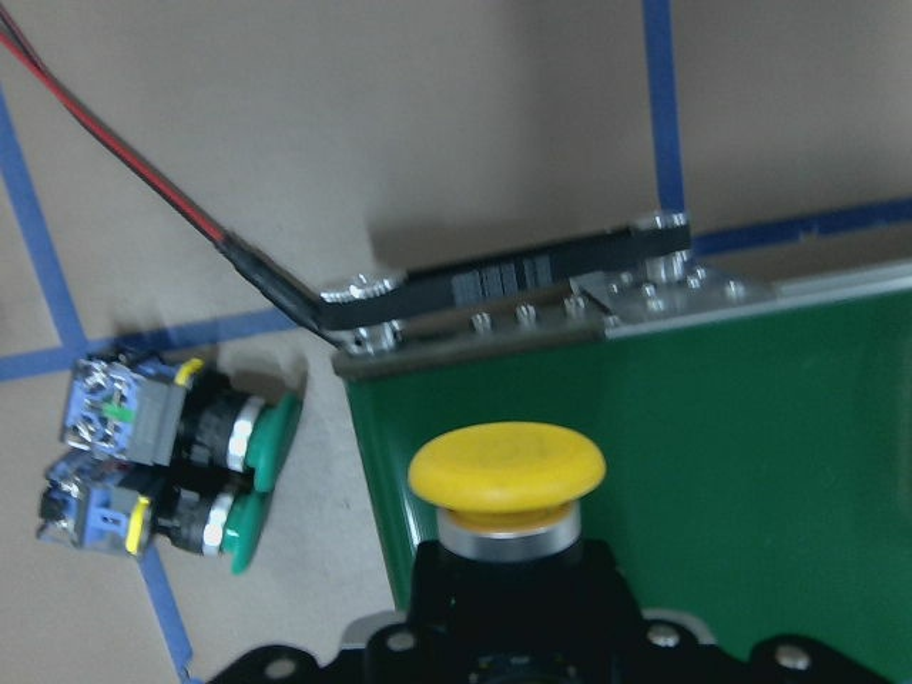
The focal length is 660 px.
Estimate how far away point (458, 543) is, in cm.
13.7
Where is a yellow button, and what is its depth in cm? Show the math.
Position in the image: (492, 466)
Edge pixels: (411, 467), (604, 467)
Span in pixels = 604 − 411 = 193 px
Actual span ≈ 4.3 cm
Depth = focal length × actual span ÷ span in pixels = 660 × 4.3 ÷ 193 = 14.7 cm
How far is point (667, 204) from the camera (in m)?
0.257
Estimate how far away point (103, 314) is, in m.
0.258
